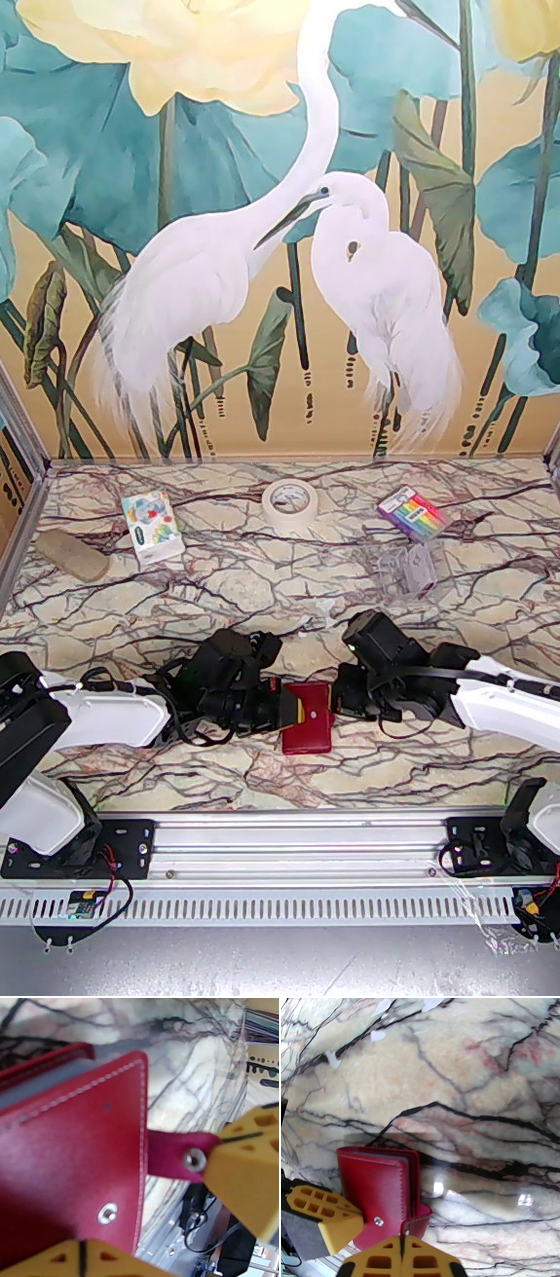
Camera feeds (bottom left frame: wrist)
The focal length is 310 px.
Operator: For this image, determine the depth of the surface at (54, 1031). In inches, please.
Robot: Approximately 3.7 in
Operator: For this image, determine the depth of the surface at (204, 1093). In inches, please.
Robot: Approximately 11.4 in
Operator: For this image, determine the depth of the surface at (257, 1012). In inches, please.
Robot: Approximately 18.5 in
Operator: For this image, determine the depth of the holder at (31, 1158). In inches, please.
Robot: Approximately 2.6 in
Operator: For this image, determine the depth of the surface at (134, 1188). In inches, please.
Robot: Approximately 4.4 in
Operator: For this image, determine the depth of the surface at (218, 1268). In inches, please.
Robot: Approximately 27.1 in
